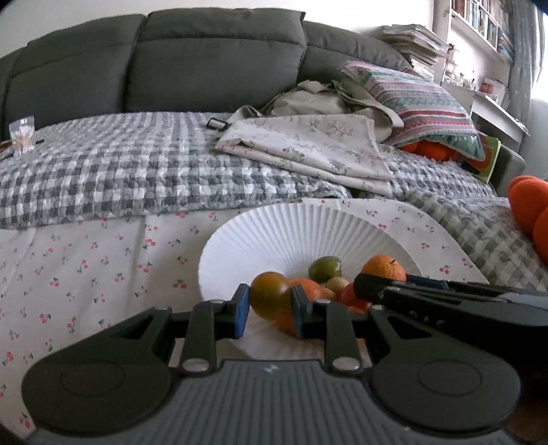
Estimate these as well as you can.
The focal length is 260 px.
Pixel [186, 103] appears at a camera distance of 70 cm.
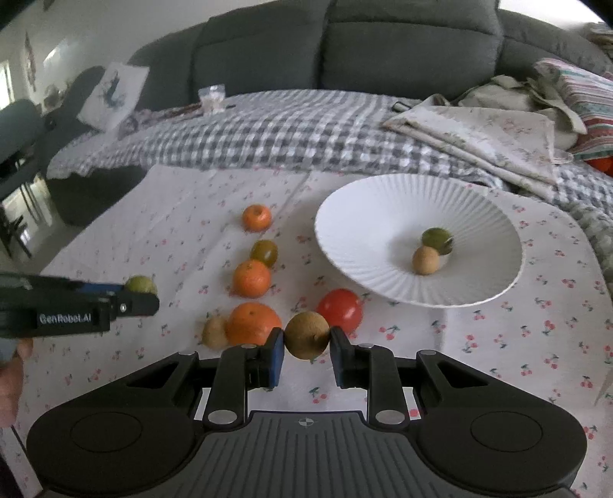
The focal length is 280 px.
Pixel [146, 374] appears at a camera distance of 7 cm.
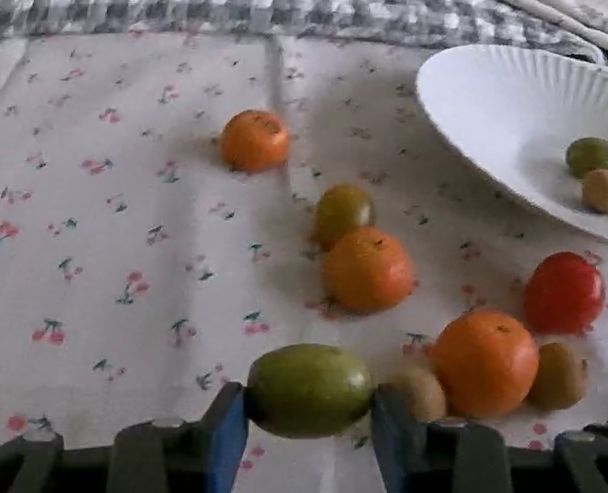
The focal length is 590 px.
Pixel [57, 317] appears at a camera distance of 23 cm.
